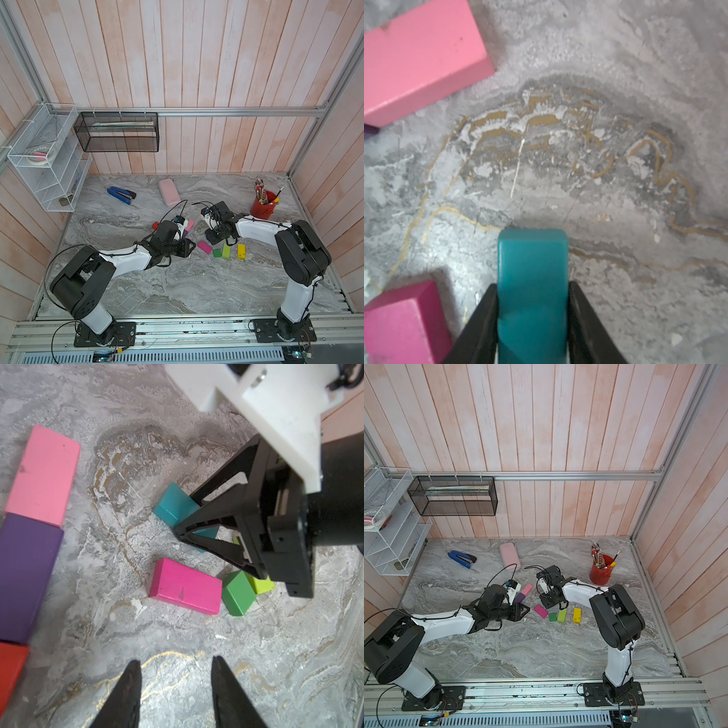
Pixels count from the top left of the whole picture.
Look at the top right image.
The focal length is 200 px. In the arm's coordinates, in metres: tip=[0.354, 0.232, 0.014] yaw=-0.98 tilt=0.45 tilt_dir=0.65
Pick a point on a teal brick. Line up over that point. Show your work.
Teal brick: pixel (532, 267)
Where the gripper would land: (536, 295)
Offset right in the image: about -0.001 m
Offset up in the image: about 0.018 m
Image right, in the arm's axes = (cos(yaw), sin(yaw)) = (cos(-0.98), sin(-0.98)) = (0.557, -0.830)
Image up, in the arm's axes = (-sin(yaw), cos(yaw)) = (0.830, 0.557)
Move = offset right * image right + offset up * image up = -0.001 * (0.557, -0.830) + 0.018 * (0.830, 0.557) = (0.014, 0.011) m
Target = tip + move = (0.354, 0.232) + (0.014, 0.011) = (0.368, 0.243) m
Length of the move = sqrt(0.014^2 + 0.011^2) = 0.018 m
Lined up before the move (within 0.02 m)? 0.018 < 0.02, so yes
